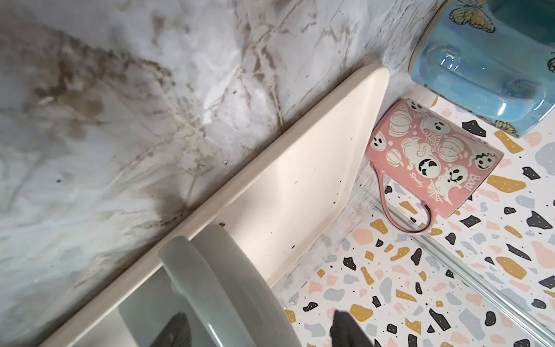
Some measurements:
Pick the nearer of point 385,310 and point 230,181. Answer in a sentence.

Between point 385,310 and point 230,181, the lens is nearest to point 230,181.

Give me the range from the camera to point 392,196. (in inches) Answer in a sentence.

Relative to the camera, point 392,196 sits at a depth of 34.9 inches.

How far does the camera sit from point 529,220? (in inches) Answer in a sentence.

From the viewpoint of this photo, point 529,220 is 23.5 inches away.

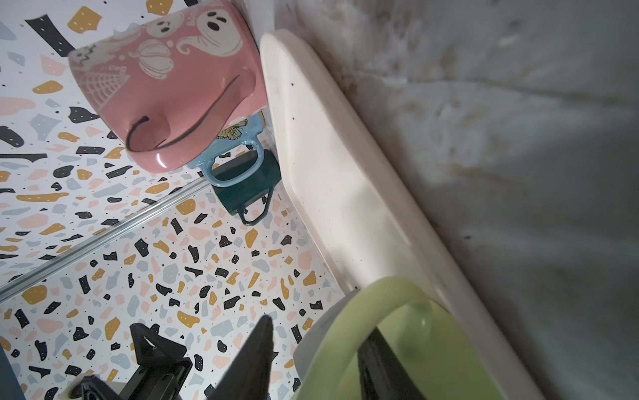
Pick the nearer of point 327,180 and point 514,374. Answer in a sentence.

Between point 327,180 and point 514,374, the lens is nearest to point 514,374.

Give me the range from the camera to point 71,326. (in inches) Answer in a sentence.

Relative to the camera, point 71,326 sits at a depth of 28.0 inches.

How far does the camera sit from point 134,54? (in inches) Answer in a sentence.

From the viewpoint of this photo, point 134,54 is 5.9 inches away.

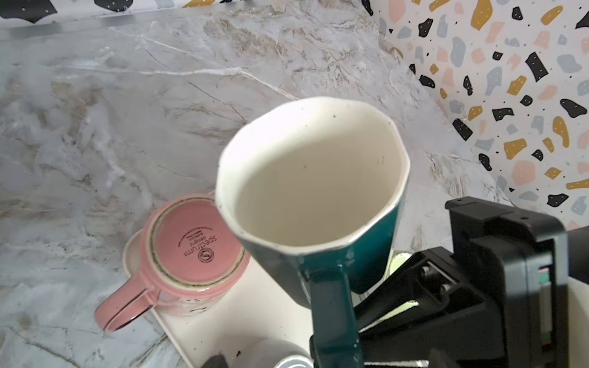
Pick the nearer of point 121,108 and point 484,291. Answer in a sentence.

Between point 121,108 and point 484,291, the lens is nearest to point 484,291.

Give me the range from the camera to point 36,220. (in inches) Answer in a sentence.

Relative to the camera, point 36,220 sits at a depth of 12.8 inches.

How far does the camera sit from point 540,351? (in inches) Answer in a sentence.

From the viewpoint of this photo, point 540,351 is 3.8 inches away.

